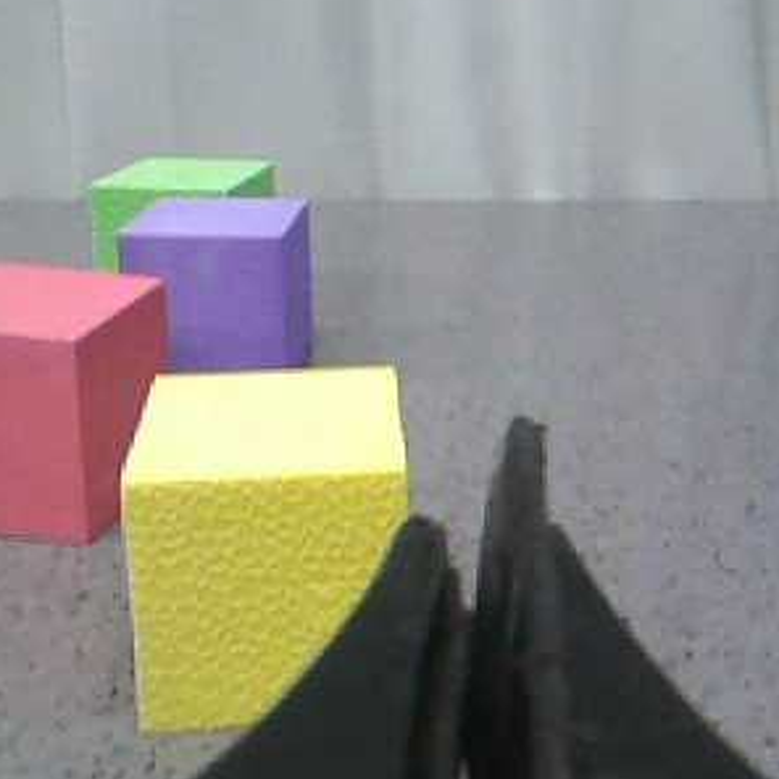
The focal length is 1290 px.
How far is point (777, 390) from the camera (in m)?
0.489
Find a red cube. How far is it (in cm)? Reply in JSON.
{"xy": [14, 372], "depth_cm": 35.4}
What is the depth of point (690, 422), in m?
0.456
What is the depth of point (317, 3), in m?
0.760
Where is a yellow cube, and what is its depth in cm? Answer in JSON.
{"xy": [267, 477], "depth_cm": 27.1}
